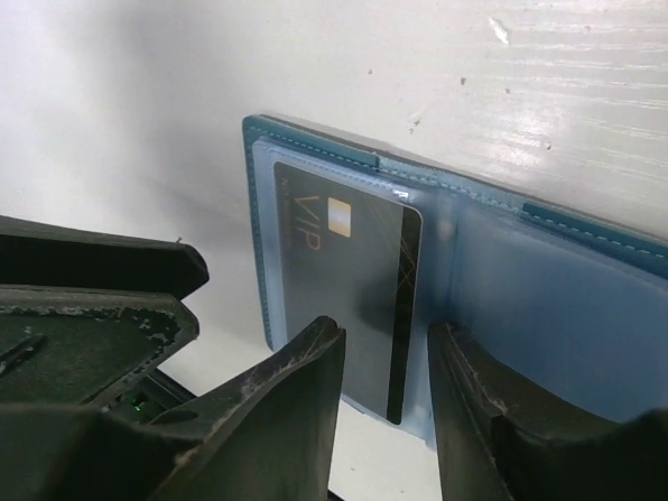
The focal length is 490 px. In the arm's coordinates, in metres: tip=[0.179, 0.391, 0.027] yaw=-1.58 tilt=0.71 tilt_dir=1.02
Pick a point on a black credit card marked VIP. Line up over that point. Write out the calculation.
Black credit card marked VIP: at (337, 280)
Where the gripper would land: (398, 316)
Gap right in the image ≈ -0.024 m
Gap up in the image ≈ 0.005 m
Image right, in the arm's axes = (cos(yaw), sin(yaw)) = (cos(-1.58), sin(-1.58)) = (-0.009, -1.000)
Image up, in the arm's axes = (-sin(yaw), cos(yaw)) = (1.000, -0.009)
Move = gap right · image right + gap up · image up = -0.024 · (-0.009, -1.000) + 0.005 · (1.000, -0.009) = (0.005, 0.024) m
Goal = tip + move = (0.179, 0.391) + (0.005, 0.024) = (0.184, 0.415) m
Length of the move = √(0.005² + 0.024²) = 0.025 m
Already lined up (within 0.02 m)? 0.025 ≥ 0.02, so no
